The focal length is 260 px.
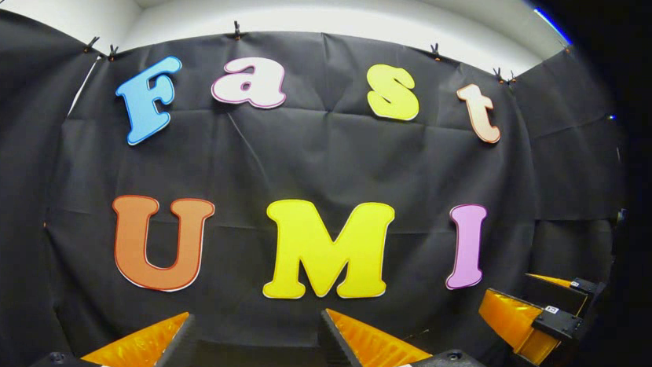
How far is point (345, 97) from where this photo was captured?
0.779m

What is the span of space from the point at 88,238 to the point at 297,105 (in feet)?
2.709

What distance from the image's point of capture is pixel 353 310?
637 mm

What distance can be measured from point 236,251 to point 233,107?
0.494 metres

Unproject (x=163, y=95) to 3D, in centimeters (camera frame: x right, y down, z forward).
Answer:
(-52.1, -36.4, 66.6)

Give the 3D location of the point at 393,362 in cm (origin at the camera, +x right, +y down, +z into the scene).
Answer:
(3.3, 7.7, 7.3)

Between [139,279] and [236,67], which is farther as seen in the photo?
[236,67]

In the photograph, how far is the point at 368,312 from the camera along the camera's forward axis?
0.640 metres

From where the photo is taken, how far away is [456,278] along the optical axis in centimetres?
67.1

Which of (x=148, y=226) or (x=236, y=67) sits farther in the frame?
(x=236, y=67)

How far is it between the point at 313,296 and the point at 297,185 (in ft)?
1.171

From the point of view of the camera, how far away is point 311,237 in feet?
2.155

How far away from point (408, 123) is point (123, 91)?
1.009m

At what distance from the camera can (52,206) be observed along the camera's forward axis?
0.428 metres

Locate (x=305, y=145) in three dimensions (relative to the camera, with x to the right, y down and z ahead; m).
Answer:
(-0.055, -0.124, 0.717)

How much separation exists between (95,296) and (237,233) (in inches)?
22.01

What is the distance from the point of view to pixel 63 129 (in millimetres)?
481

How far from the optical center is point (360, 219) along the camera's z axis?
690 millimetres

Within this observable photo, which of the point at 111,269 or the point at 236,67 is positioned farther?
the point at 236,67

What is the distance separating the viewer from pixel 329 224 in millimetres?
678

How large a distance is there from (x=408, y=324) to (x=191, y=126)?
3.171 ft
